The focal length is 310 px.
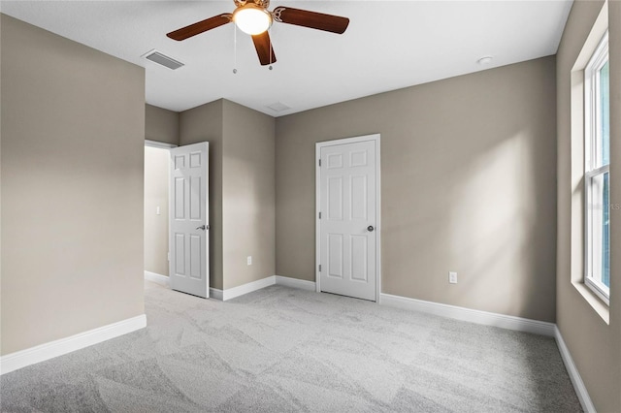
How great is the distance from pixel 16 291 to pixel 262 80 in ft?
9.35

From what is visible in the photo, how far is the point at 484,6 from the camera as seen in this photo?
217 cm

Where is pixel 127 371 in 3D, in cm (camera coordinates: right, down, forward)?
(-133, 120, 226)

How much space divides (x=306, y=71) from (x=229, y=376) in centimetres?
284

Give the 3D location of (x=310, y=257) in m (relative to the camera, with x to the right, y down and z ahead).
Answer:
(-0.01, 0.73, 4.46)

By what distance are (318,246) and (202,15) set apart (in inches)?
118

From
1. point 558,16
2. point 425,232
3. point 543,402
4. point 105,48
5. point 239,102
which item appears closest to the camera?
point 543,402

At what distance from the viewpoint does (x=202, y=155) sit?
4.01 m

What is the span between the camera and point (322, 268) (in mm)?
4312

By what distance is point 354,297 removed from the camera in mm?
4016

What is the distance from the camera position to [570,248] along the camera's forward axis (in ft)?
7.36

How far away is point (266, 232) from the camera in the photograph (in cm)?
465

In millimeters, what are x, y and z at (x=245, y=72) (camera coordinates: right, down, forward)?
(-672, -1399, 3236)

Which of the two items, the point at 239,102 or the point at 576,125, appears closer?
the point at 576,125

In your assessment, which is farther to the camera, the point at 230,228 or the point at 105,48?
the point at 230,228

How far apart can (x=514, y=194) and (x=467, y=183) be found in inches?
17.0

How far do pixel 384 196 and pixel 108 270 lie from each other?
2.99 m

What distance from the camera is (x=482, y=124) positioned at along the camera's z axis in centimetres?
315

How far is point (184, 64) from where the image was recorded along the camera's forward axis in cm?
305

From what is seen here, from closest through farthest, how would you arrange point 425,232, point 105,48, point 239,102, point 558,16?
point 558,16, point 105,48, point 425,232, point 239,102

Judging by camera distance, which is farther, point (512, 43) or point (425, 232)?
point (425, 232)

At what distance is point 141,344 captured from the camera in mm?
2701

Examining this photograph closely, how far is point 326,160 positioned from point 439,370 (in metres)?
2.80
